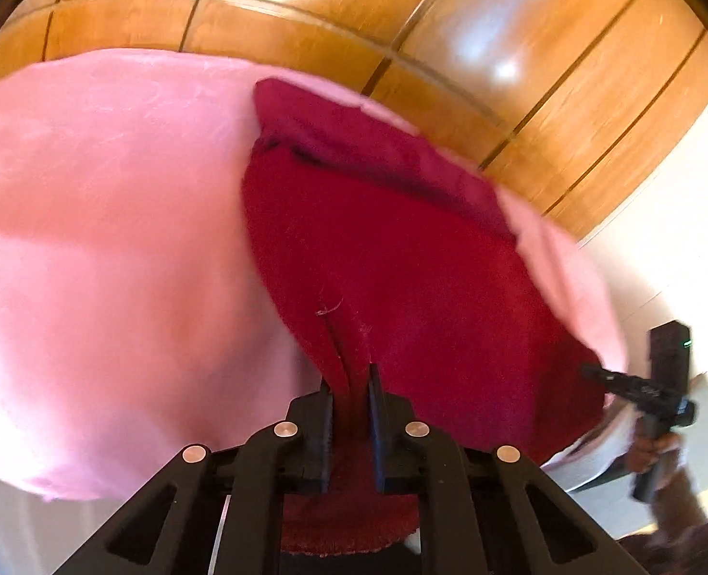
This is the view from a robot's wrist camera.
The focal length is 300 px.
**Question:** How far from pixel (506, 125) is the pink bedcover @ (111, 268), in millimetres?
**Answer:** They're about 855 millimetres apart.

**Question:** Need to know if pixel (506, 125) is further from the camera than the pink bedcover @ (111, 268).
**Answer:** yes

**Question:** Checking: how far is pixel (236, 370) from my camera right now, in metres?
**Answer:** Roughly 0.151 metres from the viewpoint.

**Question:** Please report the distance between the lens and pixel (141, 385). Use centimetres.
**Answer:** About 11.8 centimetres from the camera.

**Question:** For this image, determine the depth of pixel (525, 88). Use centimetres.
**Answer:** Approximately 52.0 centimetres.

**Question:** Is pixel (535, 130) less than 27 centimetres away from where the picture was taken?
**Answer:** no

